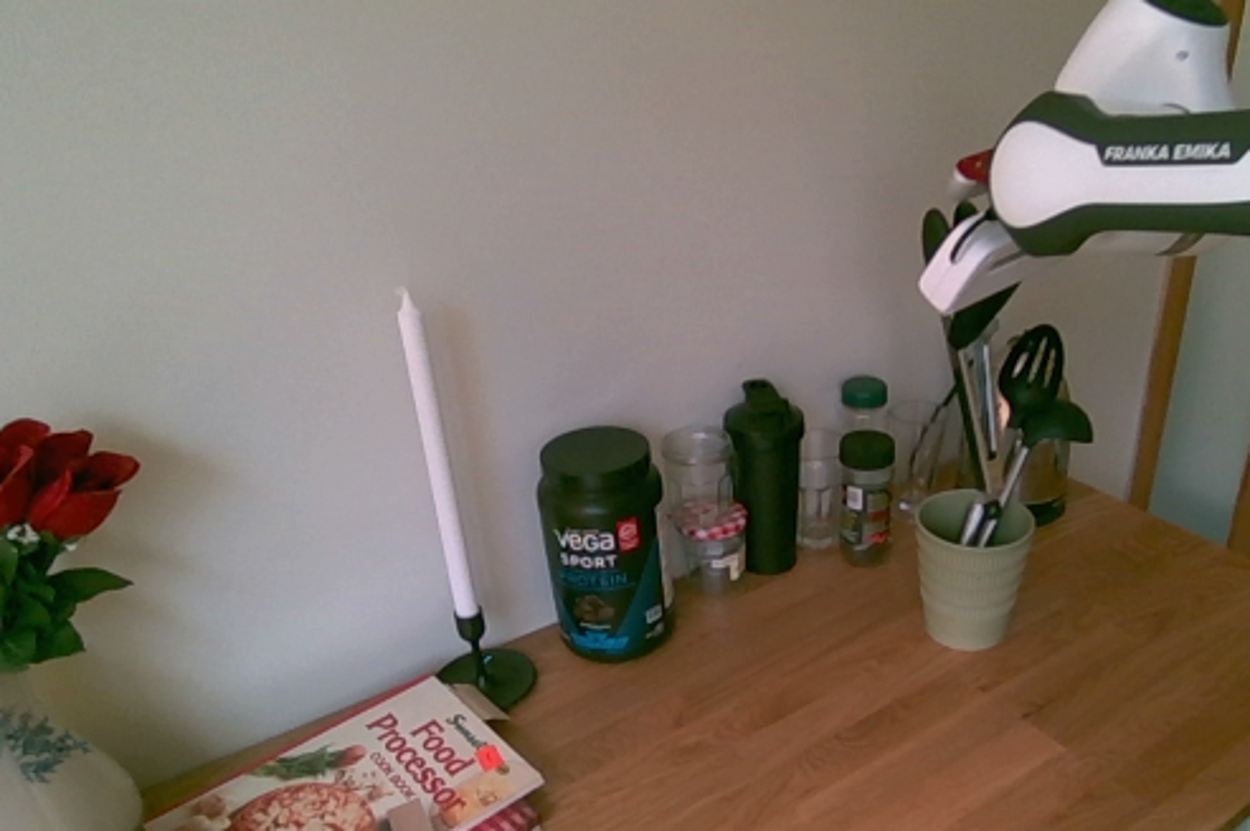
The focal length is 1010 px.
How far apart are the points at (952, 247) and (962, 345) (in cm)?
16.8
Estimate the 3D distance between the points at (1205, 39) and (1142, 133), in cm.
14.7
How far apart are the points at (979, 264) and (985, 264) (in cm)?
0.7
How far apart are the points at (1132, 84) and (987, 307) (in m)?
0.243
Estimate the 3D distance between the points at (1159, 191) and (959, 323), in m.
0.367
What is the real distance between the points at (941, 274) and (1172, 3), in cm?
23.6
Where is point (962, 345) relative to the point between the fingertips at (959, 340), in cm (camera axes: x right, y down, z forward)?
0.0, 0.7, -1.2
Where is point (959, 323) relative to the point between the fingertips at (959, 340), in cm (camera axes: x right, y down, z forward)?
-0.5, -1.1, -2.7
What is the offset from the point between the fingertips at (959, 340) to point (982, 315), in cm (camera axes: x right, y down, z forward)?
1.1, -1.3, -5.3
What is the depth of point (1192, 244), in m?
0.679
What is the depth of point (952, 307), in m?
0.814
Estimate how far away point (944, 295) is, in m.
0.804
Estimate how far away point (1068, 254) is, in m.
0.658
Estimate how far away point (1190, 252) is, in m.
0.690
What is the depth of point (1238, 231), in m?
0.530
